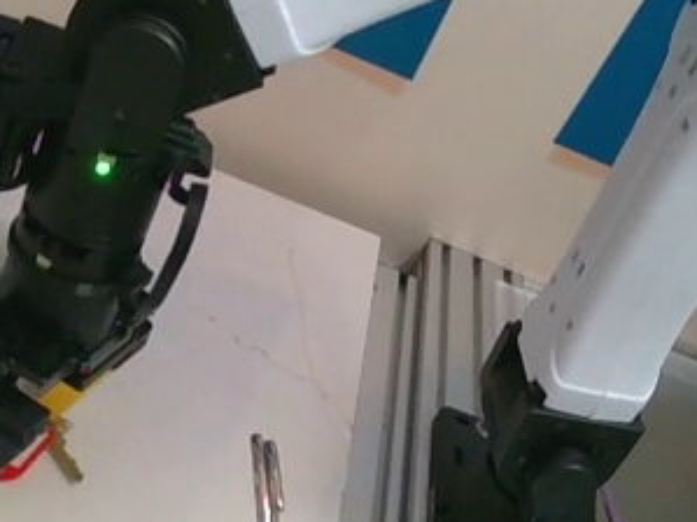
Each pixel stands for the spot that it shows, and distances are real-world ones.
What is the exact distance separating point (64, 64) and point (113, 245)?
80 millimetres

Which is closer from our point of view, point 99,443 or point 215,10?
point 215,10

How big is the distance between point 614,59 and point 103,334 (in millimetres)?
469

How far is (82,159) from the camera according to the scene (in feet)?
1.150

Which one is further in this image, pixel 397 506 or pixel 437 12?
pixel 437 12

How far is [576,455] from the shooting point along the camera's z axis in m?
0.470

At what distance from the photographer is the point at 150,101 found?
0.330 metres

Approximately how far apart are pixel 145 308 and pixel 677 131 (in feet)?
0.830

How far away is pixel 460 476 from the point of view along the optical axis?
1.859 feet

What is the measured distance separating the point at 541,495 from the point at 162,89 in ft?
0.937

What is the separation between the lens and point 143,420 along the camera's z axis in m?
0.532

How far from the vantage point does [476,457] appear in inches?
23.87

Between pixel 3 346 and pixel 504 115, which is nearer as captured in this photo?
pixel 3 346

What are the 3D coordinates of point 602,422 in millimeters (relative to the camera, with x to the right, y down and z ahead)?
(125, 80, 462)

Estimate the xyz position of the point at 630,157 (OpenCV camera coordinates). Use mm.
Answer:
(123, -45, 417)

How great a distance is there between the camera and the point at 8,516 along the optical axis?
1.467 feet

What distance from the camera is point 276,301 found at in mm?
667

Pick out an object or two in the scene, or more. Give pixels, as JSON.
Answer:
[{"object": "red tag", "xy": [19, 464]}]
